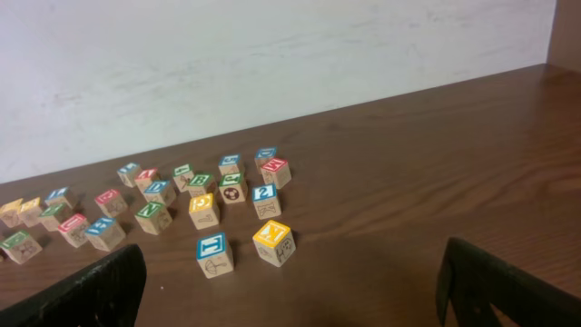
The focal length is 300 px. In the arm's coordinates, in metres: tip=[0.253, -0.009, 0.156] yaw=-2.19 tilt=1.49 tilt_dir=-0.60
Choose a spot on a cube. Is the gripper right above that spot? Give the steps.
Cube: at (273, 239)
Spot straight below the gripper: below the image
Offset right in the image ≈ -0.044 m
Offset up in the image ≈ 0.153 m
Image right, in the arm's axes = (cos(yaw), sin(yaw)) = (cos(-2.19), sin(-2.19)) = (-0.580, -0.814)
Image up, in the arm's axes = (-sin(yaw), cos(yaw)) = (0.814, -0.580)
Move = offset right × image right + offset up × image up = -0.044 × (-0.580, -0.814) + 0.153 × (0.814, -0.580) = (0.150, -0.053) m
Goal = tip + move = (0.253, -0.009) + (0.150, -0.053) = (0.403, -0.062) m
Distance to move = √(0.150² + (-0.053)²) = 0.159 m
Lined up (within 0.02 m)? 0.159 ≥ 0.02, so no
